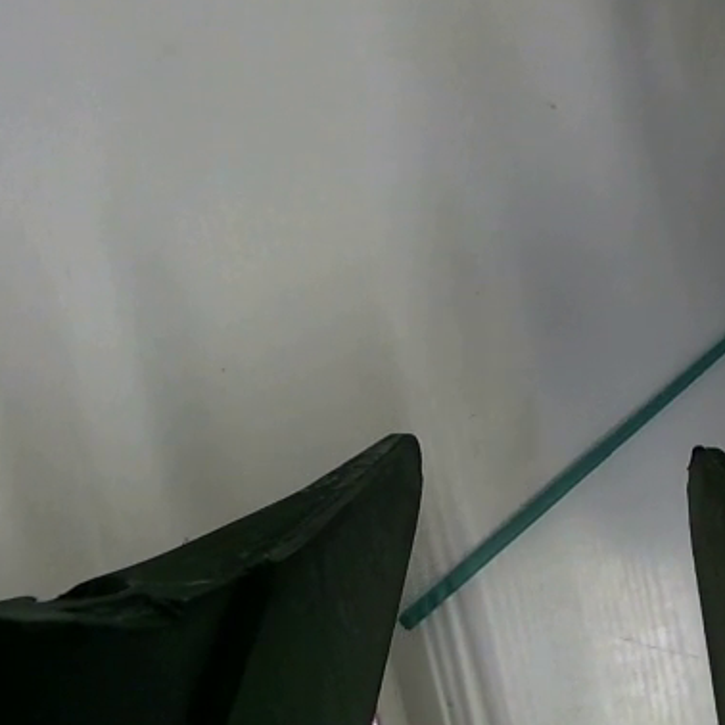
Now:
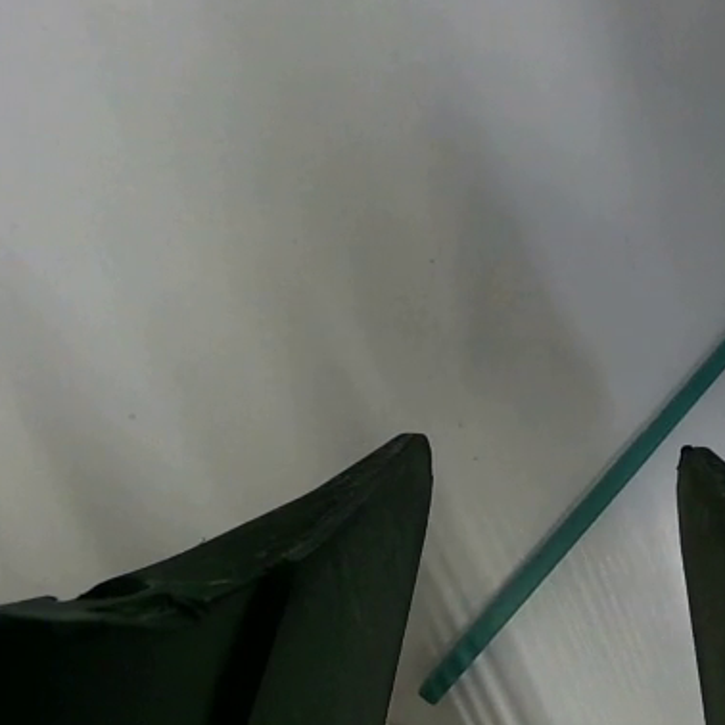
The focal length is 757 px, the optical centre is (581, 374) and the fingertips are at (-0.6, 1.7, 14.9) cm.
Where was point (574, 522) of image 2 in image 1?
[542, 500]
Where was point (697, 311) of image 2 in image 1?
[654, 359]
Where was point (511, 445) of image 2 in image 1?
[505, 436]
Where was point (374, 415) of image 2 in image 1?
[410, 398]
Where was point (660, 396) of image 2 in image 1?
[620, 415]
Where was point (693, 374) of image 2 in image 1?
[645, 404]
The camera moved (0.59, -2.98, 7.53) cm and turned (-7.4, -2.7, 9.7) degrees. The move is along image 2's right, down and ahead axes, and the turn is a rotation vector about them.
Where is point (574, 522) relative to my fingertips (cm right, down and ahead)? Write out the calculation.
Same point in image 1: (542, 500)
Lens distortion: small
Corrected for the turn = (542, 500) rotated by (7.4, 2.7, -9.7) degrees = (591, 403)
Parallax in y = 403 - 522 = -119 px
Pixels from centre = 403 - 374 = 29 px
Depth = (focal length * move down - pixels from centre * move ahead) / parallax = (757 * (-2.98) - 29 * 7.53) / (-119) = (-2255.86 - 218.37) / (-119) = -2474.23 / (-119) = 20.8 cm
Right of the camera = (x - centre x) * depth / focal length = (574 - 581) * 20.8 / 757 = -0.2 cm
Down from the camera = (y - centre y) * depth / focal length = (522 - 374) * 20.8 / 757 = 4.1 cm
From the fingertips = (right, down, depth) - fingertips = (-0.2, 4.1, 20.8) - (-0.6, 1.7, 14.9) = (0.4, 2.4, 5.9) cm
Between the fingers? no
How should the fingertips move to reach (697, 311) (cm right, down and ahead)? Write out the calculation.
Same point in image 1: (654, 359)
Lens distortion: small
Corrected for the turn = (654, 359) rotated by (7.4, 2.7, -9.7) degrees = (679, 245)
Parallax in y = 245 - 311 = -66 px
Pixels from centre = 245 - 374 = -129 px
Depth = (focal length * move down - pixels from centre * move ahead) / parallax = (757 * (-2.98) - (-129) * 7.53) / (-66) = (-2255.86 - (-971.37)) / (-66) = -1284.49 / (-66) = 19.5 cm
Right of the camera = (x - centre x) * depth / focal length = (697 - 581) * 19.5 / 757 = 3.0 cm
Down from the camera = (y - centre y) * depth / focal length = (311 - 374) * 19.5 / 757 = -1.6 cm
From the fingertips = (right, down, depth) - fingertips = (3.0, -1.6, 19.5) - (-0.6, 1.7, 14.9) = (3.6, -3.3, 4.6) cm
Between the fingers? no
